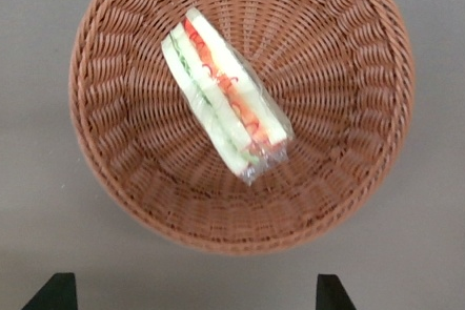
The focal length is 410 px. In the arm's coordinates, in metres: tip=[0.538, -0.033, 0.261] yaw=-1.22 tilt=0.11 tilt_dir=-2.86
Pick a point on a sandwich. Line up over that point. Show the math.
Sandwich: at (224, 97)
Where the gripper would land: (218, 131)
Gap right in the picture ~ 0.008 m
Gap up in the picture ~ 0.049 m
Picture right, in the arm's axes = (cos(yaw), sin(yaw)) = (cos(-1.22), sin(-1.22)) = (0.344, -0.939)
Picture up, in the arm's axes = (-sin(yaw), cos(yaw)) = (0.939, 0.344)
Move = gap right * picture right + gap up * picture up = 0.008 * (0.344, -0.939) + 0.049 * (0.939, 0.344) = (0.049, 0.009) m
Target = tip + move = (0.538, -0.033) + (0.049, 0.009) = (0.587, -0.024) m
Length of the move = sqrt(0.049**2 + 0.009**2) = 0.050 m
Lined up to begin with (within 0.02 m)? 0.050 >= 0.02, so no
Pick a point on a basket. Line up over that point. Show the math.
Basket: at (343, 48)
Where the gripper would land: (218, 131)
Gap right in the picture ~ 0.116 m
Gap up in the picture ~ 0.080 m
Picture right, in the arm's axes = (cos(yaw), sin(yaw)) = (cos(-1.22), sin(-1.22)) = (0.344, -0.939)
Picture up, in the arm's axes = (-sin(yaw), cos(yaw)) = (0.939, 0.344)
Move = gap right * picture right + gap up * picture up = 0.116 * (0.344, -0.939) + 0.080 * (0.939, 0.344) = (0.115, -0.081) m
Target = tip + move = (0.538, -0.033) + (0.115, -0.081) = (0.653, -0.114) m
Length of the move = sqrt(0.115**2 + (-0.081)**2) = 0.141 m
Lined up to begin with (within 0.02 m)? 0.141 >= 0.02, so no
